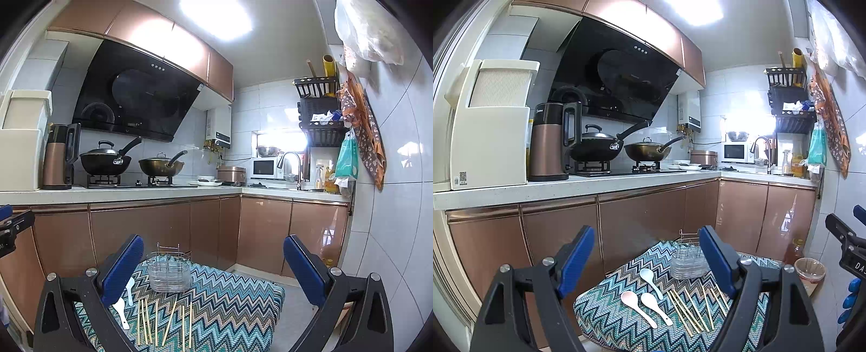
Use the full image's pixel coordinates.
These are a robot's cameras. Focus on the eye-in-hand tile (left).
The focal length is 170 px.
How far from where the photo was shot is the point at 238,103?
2.07 meters

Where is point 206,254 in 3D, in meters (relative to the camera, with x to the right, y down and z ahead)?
(-0.055, 0.472, 1.111)

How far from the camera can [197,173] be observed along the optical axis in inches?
71.83

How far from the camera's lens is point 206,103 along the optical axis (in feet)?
5.23

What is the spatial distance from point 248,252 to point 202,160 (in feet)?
3.63

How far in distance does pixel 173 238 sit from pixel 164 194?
252 mm

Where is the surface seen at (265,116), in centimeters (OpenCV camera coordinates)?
(63.4, -89.4, 187.0)

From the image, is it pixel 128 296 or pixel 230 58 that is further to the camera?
pixel 230 58

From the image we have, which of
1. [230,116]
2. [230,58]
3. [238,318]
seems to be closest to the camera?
[238,318]

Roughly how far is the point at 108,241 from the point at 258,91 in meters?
2.26

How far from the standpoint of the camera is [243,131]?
6.705 feet

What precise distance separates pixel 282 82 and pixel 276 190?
148.2 cm

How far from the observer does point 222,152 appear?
217.2 centimetres

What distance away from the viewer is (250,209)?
4.581 feet

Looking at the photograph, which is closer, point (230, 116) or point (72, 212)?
point (72, 212)

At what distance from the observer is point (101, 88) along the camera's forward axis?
2.292 feet

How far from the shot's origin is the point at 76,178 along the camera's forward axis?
818mm

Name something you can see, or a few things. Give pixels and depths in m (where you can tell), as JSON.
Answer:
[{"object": "wire caddy", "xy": [169, 273]}, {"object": "zigzag-cloth bench", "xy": [230, 302], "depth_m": 0.453}]
